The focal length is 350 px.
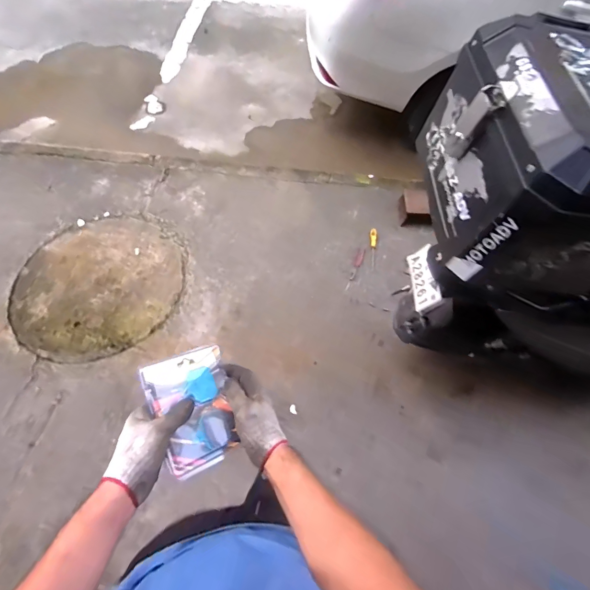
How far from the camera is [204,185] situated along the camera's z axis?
2024 mm

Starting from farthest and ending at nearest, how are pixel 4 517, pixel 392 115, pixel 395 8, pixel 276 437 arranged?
pixel 392 115, pixel 395 8, pixel 4 517, pixel 276 437

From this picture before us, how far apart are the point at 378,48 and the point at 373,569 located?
231.4 cm

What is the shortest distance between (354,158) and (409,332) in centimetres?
154.6

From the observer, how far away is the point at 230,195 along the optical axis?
1.976m

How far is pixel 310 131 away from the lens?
2.499 m

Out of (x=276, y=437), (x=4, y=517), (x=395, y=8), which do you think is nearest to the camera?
(x=276, y=437)

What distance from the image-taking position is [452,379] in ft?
4.806

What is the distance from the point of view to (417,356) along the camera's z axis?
60.91 inches

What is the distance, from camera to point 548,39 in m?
0.527

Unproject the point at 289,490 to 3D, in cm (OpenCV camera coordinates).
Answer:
(-0.6, 24.3, 46.4)

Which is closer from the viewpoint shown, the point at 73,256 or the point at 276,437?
the point at 276,437

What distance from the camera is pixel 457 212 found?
605mm

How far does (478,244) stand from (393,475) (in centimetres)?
119.6

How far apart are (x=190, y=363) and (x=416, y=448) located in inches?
48.75

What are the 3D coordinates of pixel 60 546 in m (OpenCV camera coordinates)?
(-0.243, 0.258, 0.393)

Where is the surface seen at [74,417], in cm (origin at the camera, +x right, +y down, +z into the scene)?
(-88.0, 48.3, 147.3)

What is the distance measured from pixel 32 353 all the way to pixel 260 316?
99.5cm

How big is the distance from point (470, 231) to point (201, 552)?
574 millimetres

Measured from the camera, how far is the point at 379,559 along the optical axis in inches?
15.24

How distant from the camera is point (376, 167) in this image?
2282mm

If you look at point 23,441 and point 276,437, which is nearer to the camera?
point 276,437

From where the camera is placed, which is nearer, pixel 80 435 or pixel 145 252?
pixel 80 435
